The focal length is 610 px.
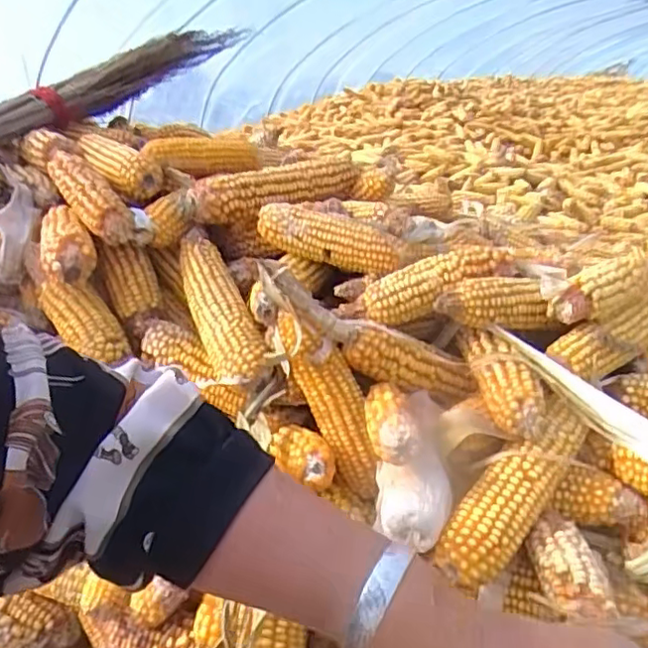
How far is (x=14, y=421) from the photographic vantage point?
25.6 cm

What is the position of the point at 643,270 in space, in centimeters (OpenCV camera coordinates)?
(28.8, -4.8, 54.2)

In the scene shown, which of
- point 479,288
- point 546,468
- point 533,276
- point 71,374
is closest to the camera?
point 71,374

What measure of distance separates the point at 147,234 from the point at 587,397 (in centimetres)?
41.8

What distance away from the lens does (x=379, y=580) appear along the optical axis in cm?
26.4

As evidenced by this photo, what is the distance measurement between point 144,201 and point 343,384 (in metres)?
0.290

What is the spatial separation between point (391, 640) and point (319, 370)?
261mm

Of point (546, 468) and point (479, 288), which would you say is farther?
point (479, 288)

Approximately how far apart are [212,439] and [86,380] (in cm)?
6.7

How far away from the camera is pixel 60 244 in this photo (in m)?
0.539

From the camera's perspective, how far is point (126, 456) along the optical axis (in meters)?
0.276

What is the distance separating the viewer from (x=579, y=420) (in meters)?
0.466

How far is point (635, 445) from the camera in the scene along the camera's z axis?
1.434 feet

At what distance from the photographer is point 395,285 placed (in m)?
0.526

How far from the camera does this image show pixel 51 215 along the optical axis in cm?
58.1

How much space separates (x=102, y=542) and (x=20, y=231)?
41.7cm

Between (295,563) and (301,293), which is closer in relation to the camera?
(295,563)

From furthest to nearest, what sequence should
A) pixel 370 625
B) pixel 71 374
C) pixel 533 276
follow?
pixel 533 276 → pixel 71 374 → pixel 370 625

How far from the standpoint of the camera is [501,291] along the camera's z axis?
0.508 m

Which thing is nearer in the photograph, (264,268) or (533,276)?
(264,268)

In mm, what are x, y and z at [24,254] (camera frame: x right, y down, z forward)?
(-293, -68, 594)

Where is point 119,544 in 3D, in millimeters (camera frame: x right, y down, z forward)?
(-94, 101, 281)

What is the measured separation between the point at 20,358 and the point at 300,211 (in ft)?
1.133
